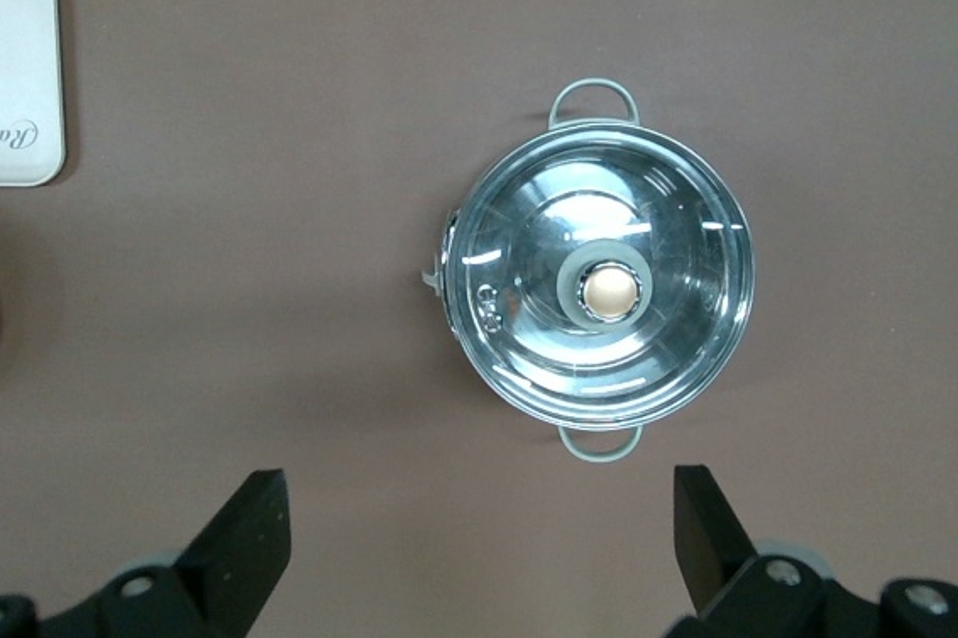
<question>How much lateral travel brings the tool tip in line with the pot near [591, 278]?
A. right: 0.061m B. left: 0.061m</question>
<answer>A</answer>
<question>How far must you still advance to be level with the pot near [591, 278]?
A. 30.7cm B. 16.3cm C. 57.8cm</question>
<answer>A</answer>
